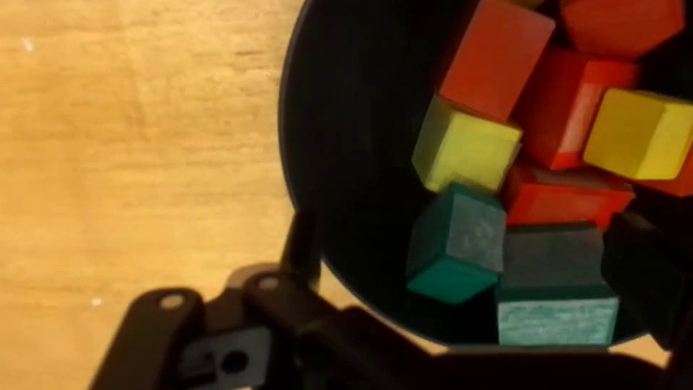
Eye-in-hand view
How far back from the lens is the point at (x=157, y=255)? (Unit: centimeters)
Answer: 26.8
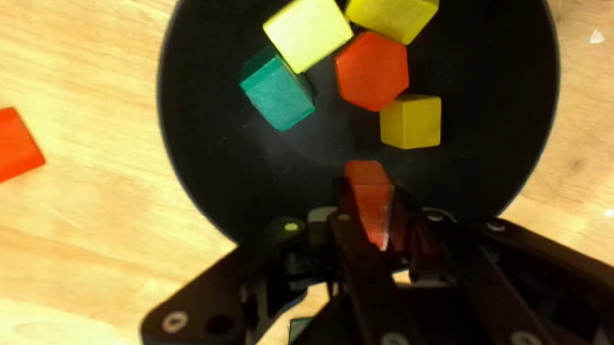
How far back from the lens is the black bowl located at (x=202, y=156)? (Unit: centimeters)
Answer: 18.7
